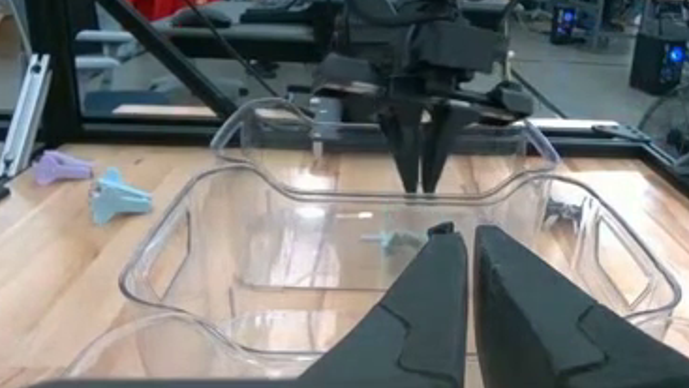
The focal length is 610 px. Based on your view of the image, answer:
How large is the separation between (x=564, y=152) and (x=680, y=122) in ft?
7.250

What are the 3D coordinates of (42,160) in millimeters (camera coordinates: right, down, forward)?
(-324, -38, 697)

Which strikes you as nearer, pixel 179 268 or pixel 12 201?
pixel 179 268

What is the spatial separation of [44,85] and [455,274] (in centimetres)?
74.1

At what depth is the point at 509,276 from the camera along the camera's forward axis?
82mm

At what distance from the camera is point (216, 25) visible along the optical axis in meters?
1.215

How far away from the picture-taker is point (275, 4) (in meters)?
1.349

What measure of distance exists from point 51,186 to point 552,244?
502mm

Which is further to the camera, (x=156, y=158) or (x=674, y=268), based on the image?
(x=156, y=158)

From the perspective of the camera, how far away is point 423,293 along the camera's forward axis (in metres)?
0.076

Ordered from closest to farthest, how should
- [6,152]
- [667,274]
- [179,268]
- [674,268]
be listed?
[667,274] < [179,268] < [674,268] < [6,152]

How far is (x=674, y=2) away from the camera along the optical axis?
3.671 meters

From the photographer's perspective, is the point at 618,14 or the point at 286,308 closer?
the point at 286,308

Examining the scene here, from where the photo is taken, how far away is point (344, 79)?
451 mm

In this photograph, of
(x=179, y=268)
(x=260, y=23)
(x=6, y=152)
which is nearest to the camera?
(x=179, y=268)

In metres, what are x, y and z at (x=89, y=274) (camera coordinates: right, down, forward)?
(-0.191, 0.060, 0.493)

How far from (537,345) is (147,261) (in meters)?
0.257

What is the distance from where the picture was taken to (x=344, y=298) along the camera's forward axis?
1.507ft

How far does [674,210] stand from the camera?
60.5 cm

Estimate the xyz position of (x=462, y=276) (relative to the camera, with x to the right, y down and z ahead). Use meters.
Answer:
(0.016, 0.011, 0.082)

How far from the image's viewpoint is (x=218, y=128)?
2.517ft

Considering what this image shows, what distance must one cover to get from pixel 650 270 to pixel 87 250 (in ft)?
1.422

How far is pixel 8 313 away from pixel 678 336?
1.520 feet
